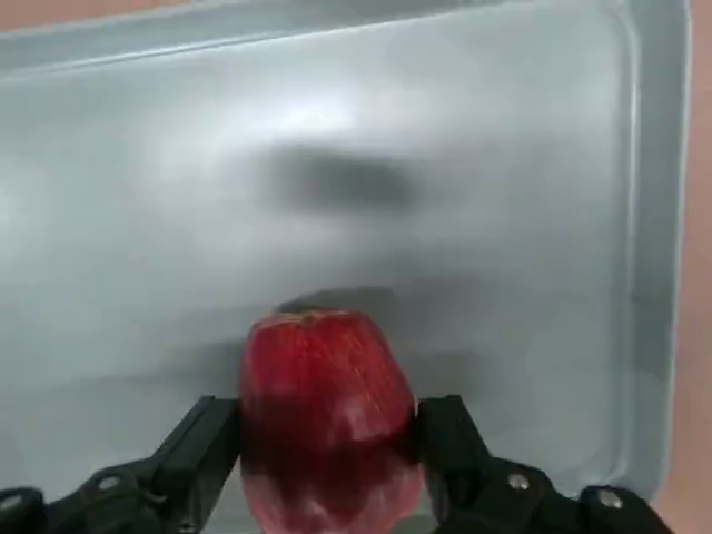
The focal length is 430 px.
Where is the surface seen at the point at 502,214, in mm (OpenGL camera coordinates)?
(61, 25, -184)

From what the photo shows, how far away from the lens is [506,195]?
0.596ft

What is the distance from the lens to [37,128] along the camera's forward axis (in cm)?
17.2

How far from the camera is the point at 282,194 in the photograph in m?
0.18

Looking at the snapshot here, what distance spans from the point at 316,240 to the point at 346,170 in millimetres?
32

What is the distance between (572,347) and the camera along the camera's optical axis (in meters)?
0.20

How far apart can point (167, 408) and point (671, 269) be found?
237 millimetres

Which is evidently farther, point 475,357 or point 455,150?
point 475,357

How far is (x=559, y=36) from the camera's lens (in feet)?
0.55

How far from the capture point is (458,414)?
125 mm

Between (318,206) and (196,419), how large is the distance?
96 mm

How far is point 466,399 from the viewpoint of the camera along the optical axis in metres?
0.21

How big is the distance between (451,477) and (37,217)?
0.630 feet

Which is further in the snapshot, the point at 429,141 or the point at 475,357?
the point at 475,357

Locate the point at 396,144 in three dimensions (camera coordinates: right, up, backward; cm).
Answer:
(1.5, 5.2, -17.6)

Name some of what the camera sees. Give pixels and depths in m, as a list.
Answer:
- red apple (325,428): 0.121 m

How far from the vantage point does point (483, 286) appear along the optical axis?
192 millimetres
